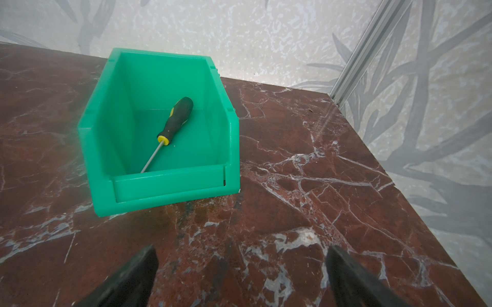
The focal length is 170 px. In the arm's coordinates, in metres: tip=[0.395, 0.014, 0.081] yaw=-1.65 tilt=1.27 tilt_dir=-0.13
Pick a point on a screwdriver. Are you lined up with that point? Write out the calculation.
Screwdriver: pixel (183, 107)
Going straight down, the gripper lands at: (224, 284)
Offset right in the image ≈ -0.072 m
Offset up in the image ≈ 0.189 m
Image right, in the arm's axes = (cos(yaw), sin(yaw)) = (cos(-1.65), sin(-1.65)) = (-0.079, -0.997)
Image up, in the arm's axes = (-sin(yaw), cos(yaw)) = (0.997, -0.079)
Move = offset right × image right + offset up × image up = -0.072 × (-0.079, -0.997) + 0.189 × (0.997, -0.079) = (0.194, 0.057) m
New position = tip + move = (0.395, 0.014) + (0.194, 0.057) = (0.589, 0.071) m
Distance to move = √(0.194² + 0.057²) = 0.202 m
Lined up (within 0.02 m)? 0.202 ≥ 0.02, so no
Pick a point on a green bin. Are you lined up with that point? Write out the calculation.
Green bin: pixel (146, 80)
Going straight down, the gripper lands at: (224, 284)
Offset right in the image ≈ -0.124 m
Offset up in the image ≈ 0.204 m
Image right, in the arm's axes = (cos(yaw), sin(yaw)) = (cos(-1.65), sin(-1.65)) = (-0.079, -0.997)
Image up, in the arm's axes = (-sin(yaw), cos(yaw)) = (0.997, -0.079)
Move = offset right × image right + offset up × image up = -0.124 × (-0.079, -0.997) + 0.204 × (0.997, -0.079) = (0.213, 0.108) m
New position = tip + move = (0.395, 0.014) + (0.213, 0.108) = (0.608, 0.122) m
Distance to move = √(0.213² + 0.108²) = 0.239 m
Lined up (within 0.02 m)? 0.239 ≥ 0.02, so no
